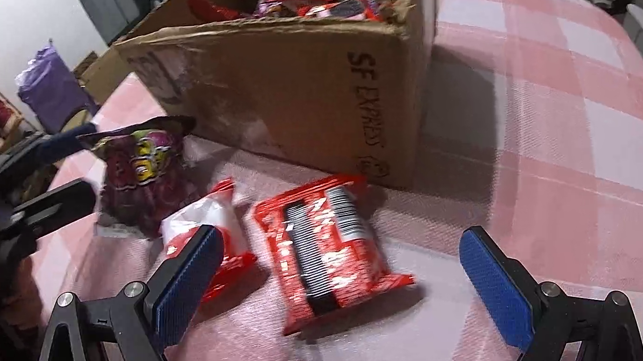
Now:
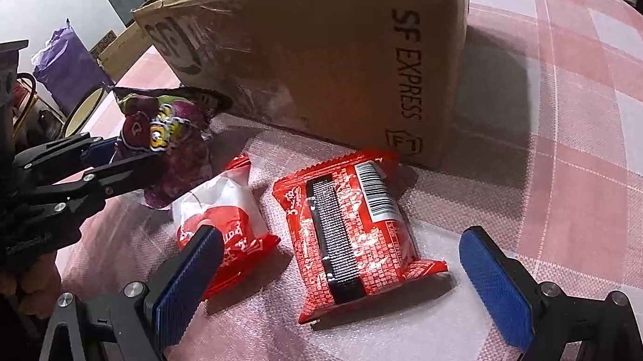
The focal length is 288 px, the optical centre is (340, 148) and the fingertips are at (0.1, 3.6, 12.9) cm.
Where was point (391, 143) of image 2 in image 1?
[359, 167]
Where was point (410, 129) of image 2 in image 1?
[375, 155]
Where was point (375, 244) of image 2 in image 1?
[346, 261]
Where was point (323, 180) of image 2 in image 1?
[297, 204]
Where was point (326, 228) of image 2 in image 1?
[301, 248]
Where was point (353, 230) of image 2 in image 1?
[326, 249]
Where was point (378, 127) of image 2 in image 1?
[346, 153]
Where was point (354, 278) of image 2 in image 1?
[328, 292]
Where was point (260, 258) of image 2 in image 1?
[239, 274]
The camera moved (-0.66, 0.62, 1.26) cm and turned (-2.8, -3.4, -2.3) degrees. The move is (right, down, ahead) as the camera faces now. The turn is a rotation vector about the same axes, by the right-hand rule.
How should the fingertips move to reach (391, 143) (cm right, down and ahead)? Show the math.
In image 1: (359, 167)
Lens distortion: small
With the camera's turn undone = (359, 167) rotated by (2.8, 3.4, 2.3) degrees = (376, 154)
Disparity in x = 376 − 391 = -15 px
Pixels from centre = 376 − 340 = 36 px
Depth = (focal length × move right − pixels from centre × move ahead) / disparity = (288 × (-0.66) − 36 × 1.26) / (-15) = (-190.08 − 45.36) / (-15) = -235.44 / (-15) = 15.7 cm
Right of the camera = (x − centre x) × depth / focal length = (391 − 340) × 15.7 / 288 = 2.8 cm
Down from the camera = (y − centre y) × depth / focal length = (143 − 148) × 15.7 / 288 = -0.3 cm
From the fingertips = (right, down, depth) − fingertips = (2.8, -0.3, 15.7) − (0.1, 3.6, 12.9) = (2.7, -3.9, 2.8) cm
Is that point where the fingertips would close? no
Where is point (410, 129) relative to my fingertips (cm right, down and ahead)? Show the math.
In image 1: (375, 155)
Lens distortion: too large to triangulate
Depth by eye ≈ 13.8 cm
Right of the camera = (x − centre x) × depth / focal length = (410 − 340) × 13.8 / 288 = 3.4 cm
Down from the camera = (y − centre y) × depth / focal length = (129 − 148) × 13.8 / 288 = -0.9 cm
From the fingertips = (right, down, depth) − fingertips = (3.4, -0.9, 13.8) − (0.1, 3.6, 12.9) = (3.3, -4.5, 0.9) cm
Is that point where the fingertips would close? no
